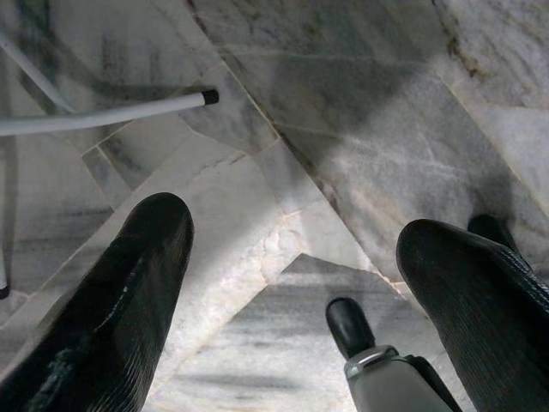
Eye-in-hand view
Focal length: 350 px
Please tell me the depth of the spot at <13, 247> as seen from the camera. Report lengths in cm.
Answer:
Approximately 71.1 cm
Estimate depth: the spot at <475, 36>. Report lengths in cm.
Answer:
Approximately 66.1 cm
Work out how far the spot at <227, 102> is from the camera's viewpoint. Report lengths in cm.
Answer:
Approximately 68.6 cm
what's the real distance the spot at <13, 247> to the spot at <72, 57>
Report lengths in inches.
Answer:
Approximately 16.0 in
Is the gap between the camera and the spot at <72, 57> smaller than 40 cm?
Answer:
No
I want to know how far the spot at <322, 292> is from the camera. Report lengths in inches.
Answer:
Approximately 26.0 in
